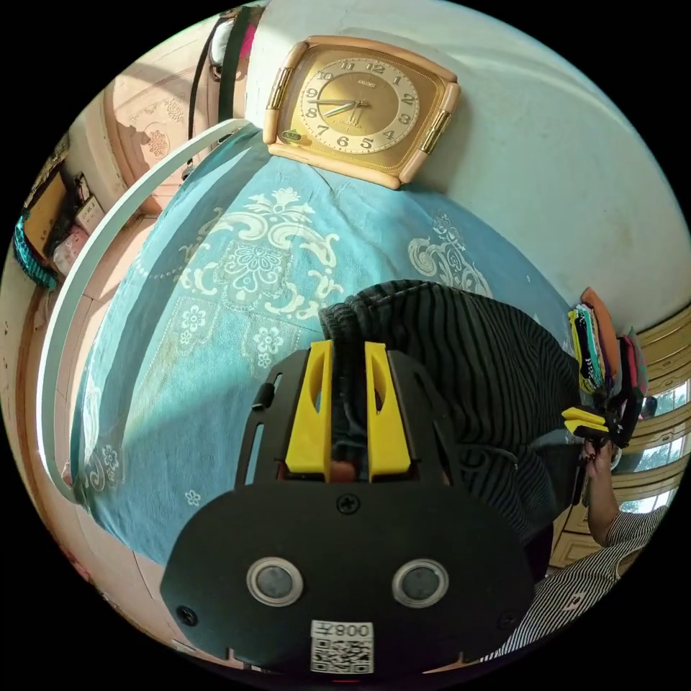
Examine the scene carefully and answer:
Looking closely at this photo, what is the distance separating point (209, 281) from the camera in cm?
26.2

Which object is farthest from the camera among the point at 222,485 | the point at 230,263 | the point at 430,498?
the point at 230,263

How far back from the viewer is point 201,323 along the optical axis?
0.246 meters

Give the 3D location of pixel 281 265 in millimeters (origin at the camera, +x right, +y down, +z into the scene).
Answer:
(-111, -138, 303)

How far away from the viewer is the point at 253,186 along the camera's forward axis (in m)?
0.325

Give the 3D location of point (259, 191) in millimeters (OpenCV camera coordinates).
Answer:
(-190, -339, 326)

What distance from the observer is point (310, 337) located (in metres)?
0.287

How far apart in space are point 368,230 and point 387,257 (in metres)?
0.073

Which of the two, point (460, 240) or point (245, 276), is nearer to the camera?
point (245, 276)

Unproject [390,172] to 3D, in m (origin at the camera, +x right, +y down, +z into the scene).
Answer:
(0.106, -0.459, 0.395)

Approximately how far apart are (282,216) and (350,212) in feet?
0.471

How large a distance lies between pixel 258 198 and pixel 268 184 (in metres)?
0.056

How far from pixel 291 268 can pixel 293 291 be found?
4.4cm

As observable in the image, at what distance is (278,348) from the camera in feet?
0.893

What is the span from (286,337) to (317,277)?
114mm

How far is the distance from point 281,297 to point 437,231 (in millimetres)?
425

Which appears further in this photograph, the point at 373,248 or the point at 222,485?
the point at 373,248

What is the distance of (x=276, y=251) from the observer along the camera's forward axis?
0.306 metres

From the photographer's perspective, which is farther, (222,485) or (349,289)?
(349,289)

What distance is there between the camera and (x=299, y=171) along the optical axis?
14.47 inches

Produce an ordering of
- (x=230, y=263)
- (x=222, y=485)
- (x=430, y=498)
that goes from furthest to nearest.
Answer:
(x=230, y=263)
(x=222, y=485)
(x=430, y=498)

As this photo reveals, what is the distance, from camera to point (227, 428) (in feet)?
0.742

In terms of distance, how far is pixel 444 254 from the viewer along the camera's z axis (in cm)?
42.5
